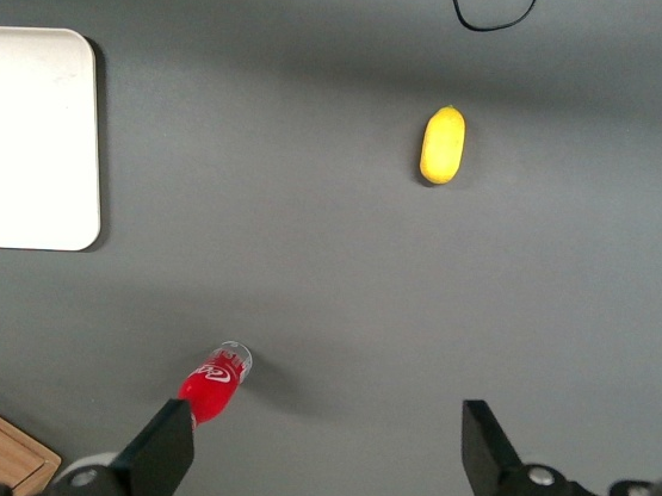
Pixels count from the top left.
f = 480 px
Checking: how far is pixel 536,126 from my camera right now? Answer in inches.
Approximately 21.6 in.

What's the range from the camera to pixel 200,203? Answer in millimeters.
Approximately 576 mm.

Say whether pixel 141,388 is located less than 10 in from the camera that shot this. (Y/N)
N.

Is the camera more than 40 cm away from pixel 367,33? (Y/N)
Y.

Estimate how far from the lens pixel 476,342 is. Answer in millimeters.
Approximately 593 mm.

